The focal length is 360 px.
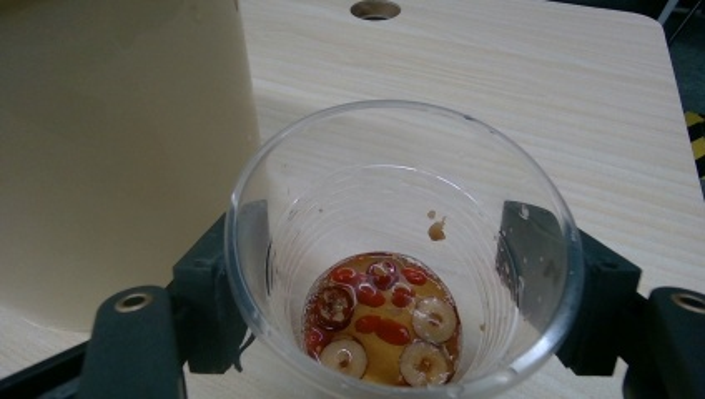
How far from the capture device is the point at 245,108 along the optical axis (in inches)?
5.82

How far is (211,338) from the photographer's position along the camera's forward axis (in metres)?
0.069

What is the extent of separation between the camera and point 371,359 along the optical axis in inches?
3.51

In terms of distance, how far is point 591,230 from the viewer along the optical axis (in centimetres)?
18.1

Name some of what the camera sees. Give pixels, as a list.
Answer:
- upright cup (399, 248)

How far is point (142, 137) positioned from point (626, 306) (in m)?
0.123

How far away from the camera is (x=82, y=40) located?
0.259 ft

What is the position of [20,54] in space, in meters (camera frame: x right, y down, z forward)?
(-0.067, -0.029, 0.072)

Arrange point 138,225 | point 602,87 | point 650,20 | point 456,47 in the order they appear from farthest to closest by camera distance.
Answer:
point 650,20 > point 456,47 > point 602,87 > point 138,225

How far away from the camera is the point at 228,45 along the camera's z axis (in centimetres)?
12.4

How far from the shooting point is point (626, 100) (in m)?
0.250

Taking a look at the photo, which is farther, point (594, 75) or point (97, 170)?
point (594, 75)

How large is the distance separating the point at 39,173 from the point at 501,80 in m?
0.273

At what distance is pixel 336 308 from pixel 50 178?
0.266ft

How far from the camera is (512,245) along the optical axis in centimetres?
9.6

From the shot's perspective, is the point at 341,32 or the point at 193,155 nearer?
the point at 193,155

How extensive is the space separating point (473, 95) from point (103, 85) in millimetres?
228

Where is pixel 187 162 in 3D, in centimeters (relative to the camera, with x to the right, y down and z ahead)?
(-5.6, -1.2, 12.1)
